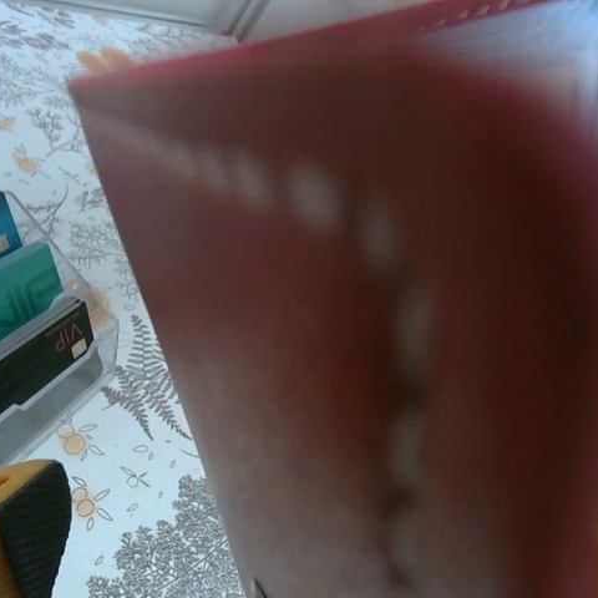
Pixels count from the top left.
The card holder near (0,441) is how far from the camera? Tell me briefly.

24.4 cm.

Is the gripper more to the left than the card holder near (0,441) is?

Nope.

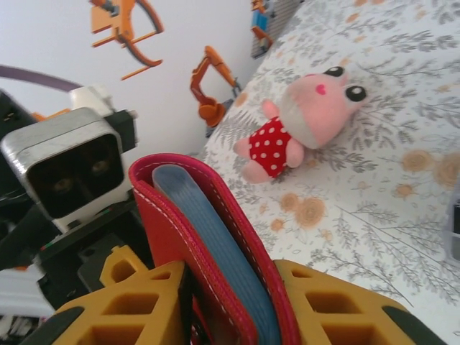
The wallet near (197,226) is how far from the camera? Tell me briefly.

7.9 cm.

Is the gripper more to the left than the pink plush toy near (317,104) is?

Yep.

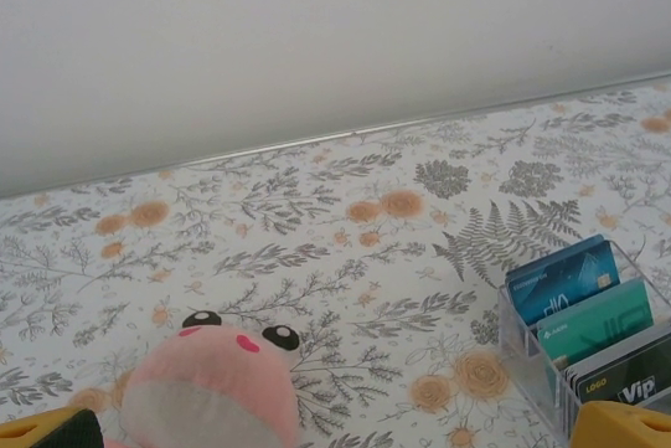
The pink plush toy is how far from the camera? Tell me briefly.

27.9 cm.

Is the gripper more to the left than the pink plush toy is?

Nope.

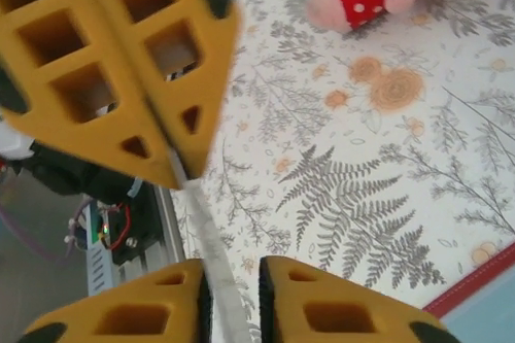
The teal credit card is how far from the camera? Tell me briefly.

22.5 cm.

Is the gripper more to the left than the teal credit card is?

Yep.

